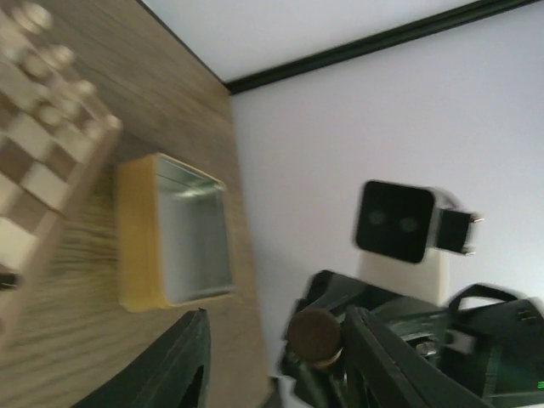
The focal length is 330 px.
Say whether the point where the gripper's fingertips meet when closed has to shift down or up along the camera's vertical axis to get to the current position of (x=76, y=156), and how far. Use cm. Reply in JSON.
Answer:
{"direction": "up", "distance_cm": 8.3}

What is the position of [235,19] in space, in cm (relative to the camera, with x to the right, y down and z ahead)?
(-7.8, -36.7, 65.0)

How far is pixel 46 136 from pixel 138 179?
0.11m

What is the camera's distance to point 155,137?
1.625 ft

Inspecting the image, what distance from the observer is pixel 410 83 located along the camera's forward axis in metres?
0.76

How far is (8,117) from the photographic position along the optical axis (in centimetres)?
26.3

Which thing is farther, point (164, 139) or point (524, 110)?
point (524, 110)

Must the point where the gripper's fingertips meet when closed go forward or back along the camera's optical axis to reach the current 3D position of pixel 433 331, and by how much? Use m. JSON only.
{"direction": "forward", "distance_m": 0.054}

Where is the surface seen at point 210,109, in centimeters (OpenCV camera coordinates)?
(-13.7, -20.6, 70.1)

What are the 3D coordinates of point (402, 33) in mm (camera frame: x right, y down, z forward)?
(290, -396, 754)

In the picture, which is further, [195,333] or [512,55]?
[512,55]

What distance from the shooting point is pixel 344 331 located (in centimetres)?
9.7

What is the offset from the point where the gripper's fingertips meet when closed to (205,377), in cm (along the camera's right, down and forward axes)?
(-1.9, 1.1, -0.7)

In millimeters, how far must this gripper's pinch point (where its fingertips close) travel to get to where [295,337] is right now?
8

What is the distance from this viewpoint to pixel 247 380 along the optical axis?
61.7cm

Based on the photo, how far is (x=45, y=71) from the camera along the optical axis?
29.9 centimetres

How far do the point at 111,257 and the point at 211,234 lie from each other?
0.636ft

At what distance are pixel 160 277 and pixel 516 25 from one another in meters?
0.87

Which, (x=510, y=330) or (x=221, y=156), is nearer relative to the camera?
(x=510, y=330)

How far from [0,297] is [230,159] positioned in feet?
1.82

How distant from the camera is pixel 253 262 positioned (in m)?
0.76

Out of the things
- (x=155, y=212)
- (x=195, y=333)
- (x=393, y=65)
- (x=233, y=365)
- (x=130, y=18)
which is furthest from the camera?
(x=393, y=65)

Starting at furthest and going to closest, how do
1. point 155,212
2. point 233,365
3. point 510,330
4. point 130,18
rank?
1. point 233,365
2. point 130,18
3. point 155,212
4. point 510,330

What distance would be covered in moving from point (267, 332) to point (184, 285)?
370 mm

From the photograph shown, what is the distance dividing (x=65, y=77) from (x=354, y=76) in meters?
0.65

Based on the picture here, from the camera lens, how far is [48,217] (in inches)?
11.00

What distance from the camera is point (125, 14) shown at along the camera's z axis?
482 mm
